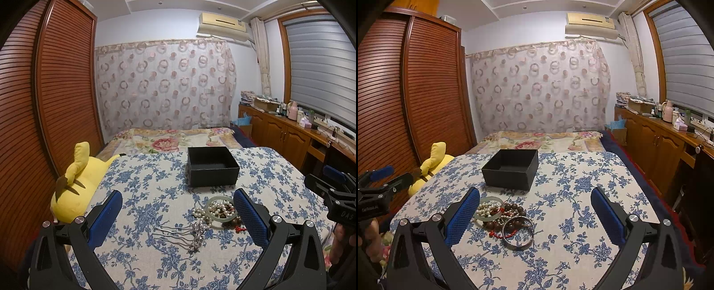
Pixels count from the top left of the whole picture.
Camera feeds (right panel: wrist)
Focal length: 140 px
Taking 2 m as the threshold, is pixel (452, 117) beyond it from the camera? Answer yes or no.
No.
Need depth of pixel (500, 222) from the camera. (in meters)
0.241 m.
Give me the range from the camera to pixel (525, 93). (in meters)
2.086 m.
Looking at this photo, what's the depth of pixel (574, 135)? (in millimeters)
1472 mm.
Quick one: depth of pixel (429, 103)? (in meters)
0.801 m.
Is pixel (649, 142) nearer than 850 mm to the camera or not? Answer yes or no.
No.
